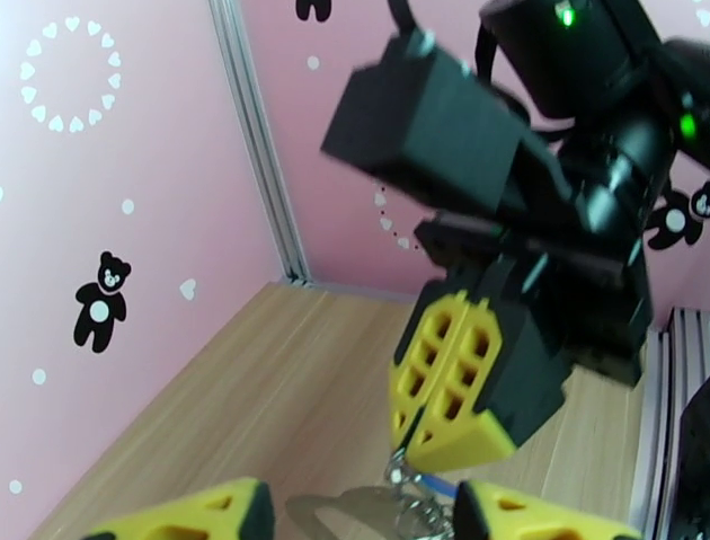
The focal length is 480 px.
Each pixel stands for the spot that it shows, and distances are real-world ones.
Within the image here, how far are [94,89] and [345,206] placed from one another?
490 mm

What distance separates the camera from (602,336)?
0.164m

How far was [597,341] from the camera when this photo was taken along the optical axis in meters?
0.167

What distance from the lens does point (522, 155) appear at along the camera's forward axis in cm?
14.2

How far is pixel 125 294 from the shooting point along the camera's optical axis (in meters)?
0.664

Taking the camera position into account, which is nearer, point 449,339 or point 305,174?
point 449,339

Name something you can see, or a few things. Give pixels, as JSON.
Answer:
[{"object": "silvery links", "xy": [417, 501]}]

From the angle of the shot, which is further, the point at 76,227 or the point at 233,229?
the point at 233,229

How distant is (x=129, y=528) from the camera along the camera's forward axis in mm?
64

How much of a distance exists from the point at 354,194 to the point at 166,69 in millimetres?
401

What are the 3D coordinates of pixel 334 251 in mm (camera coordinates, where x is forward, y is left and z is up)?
(937, 41, 35)

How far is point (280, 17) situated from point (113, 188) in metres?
0.396

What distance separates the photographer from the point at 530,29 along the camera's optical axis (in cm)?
16.3

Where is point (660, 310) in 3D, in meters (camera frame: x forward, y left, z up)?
(0.640, -0.493, -0.066)

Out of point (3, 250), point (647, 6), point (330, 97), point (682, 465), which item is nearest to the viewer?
point (682, 465)

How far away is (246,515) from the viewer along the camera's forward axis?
72mm

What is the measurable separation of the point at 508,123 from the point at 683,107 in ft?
0.402

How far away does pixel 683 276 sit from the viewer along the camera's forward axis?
594 mm
